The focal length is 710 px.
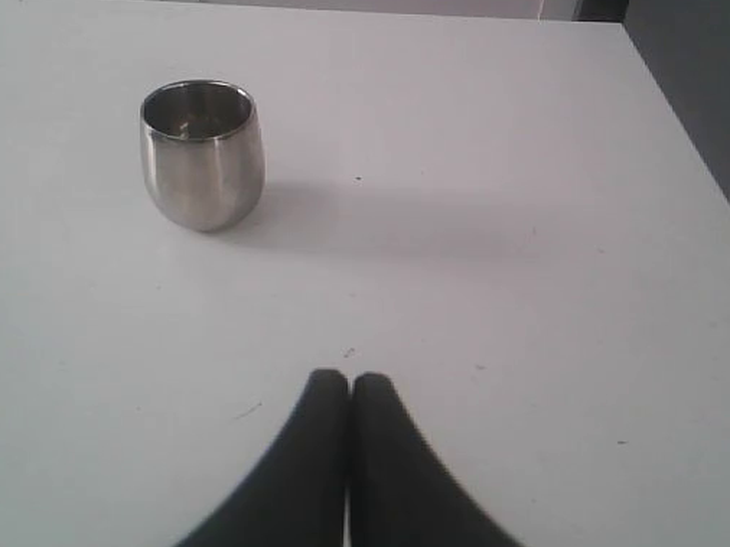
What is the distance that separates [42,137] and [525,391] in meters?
0.391

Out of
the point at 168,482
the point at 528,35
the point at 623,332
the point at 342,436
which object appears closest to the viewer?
the point at 342,436

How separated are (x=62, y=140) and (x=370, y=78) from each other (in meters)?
0.255

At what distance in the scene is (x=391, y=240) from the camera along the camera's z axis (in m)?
0.462

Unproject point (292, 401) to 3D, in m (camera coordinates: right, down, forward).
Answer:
(-0.037, 0.066, 0.369)

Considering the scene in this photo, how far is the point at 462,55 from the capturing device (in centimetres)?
64.8

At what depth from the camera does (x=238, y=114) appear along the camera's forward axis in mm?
447

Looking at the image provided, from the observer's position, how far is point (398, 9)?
3.728 feet

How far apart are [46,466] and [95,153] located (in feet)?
0.837

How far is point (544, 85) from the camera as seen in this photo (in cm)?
61.4

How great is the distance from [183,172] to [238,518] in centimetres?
36.1

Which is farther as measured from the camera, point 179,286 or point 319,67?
point 319,67

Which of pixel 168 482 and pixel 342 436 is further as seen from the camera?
pixel 168 482

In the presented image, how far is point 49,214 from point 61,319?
97mm

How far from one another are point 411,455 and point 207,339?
317 millimetres

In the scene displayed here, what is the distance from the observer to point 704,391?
15.31 inches

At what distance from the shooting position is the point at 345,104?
57.8 centimetres

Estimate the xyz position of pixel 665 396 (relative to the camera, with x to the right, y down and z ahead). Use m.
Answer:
(0.159, 0.064, 0.386)

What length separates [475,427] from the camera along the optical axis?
364 millimetres

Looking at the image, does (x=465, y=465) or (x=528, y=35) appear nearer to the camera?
(x=465, y=465)

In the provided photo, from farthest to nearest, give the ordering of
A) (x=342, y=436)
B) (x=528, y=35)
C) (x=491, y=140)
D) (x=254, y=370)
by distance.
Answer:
(x=528, y=35) → (x=491, y=140) → (x=254, y=370) → (x=342, y=436)

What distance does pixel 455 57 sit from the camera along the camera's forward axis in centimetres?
64.5

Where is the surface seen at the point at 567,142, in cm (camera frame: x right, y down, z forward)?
(15.8, -10.2, 55.4)
